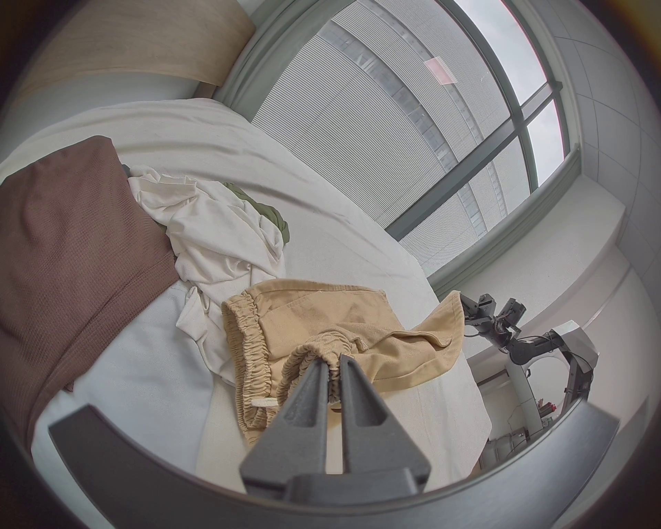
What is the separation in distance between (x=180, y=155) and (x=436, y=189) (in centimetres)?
156.6

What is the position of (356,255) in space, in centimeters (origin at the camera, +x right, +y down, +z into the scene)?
(8.4, -3.0, 57.4)

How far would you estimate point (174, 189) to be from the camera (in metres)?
0.178

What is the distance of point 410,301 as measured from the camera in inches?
27.49

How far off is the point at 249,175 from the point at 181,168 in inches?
7.29

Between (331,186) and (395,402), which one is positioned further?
(331,186)

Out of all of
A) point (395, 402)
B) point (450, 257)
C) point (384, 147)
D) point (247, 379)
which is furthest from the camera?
point (450, 257)

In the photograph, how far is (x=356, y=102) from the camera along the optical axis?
84.0 centimetres

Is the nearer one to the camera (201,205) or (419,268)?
(201,205)

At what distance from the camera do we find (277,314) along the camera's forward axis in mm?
208

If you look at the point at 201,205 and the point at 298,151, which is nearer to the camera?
the point at 201,205

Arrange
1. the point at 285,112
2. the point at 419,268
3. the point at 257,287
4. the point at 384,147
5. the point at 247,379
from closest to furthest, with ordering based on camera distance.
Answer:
the point at 247,379 < the point at 257,287 < the point at 285,112 < the point at 384,147 < the point at 419,268

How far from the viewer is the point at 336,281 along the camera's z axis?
0.408 metres

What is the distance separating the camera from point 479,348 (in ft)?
4.539

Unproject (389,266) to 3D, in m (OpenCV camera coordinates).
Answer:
(0.258, 0.007, 0.760)

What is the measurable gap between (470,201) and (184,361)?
6.136 feet

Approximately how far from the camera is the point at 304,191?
0.610m

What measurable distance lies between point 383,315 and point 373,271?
7.23 inches

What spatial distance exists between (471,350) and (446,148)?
190.1cm

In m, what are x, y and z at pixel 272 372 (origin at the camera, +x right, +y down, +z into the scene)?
(-0.058, 0.106, 0.155)

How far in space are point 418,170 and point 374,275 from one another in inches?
42.44

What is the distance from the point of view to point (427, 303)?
0.901 metres

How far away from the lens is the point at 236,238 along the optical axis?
8.25 inches
